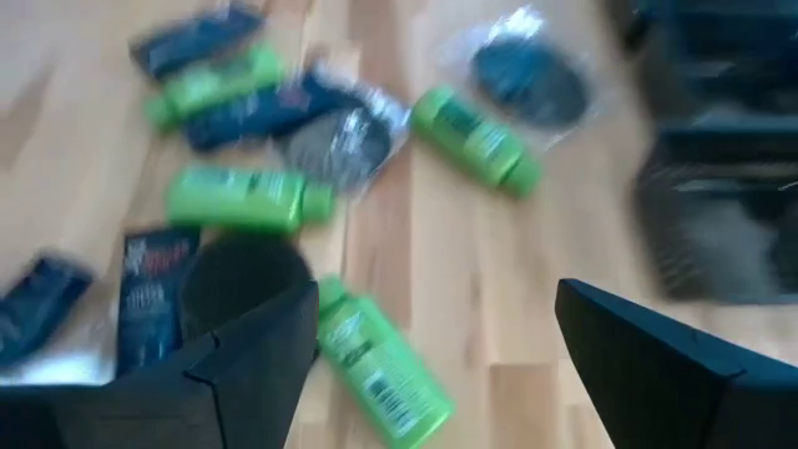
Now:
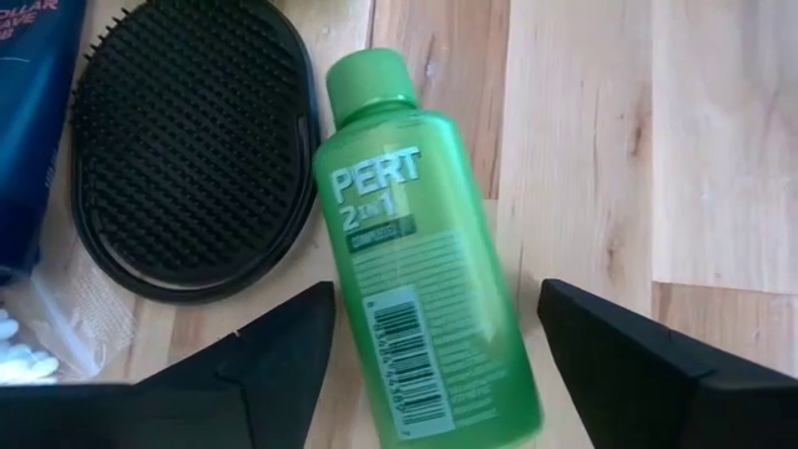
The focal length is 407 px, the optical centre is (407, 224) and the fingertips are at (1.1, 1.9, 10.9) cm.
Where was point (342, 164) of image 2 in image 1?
[330, 326]
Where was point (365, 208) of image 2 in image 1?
[345, 343]
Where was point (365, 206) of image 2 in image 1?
[345, 342]
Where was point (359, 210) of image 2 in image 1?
[342, 344]
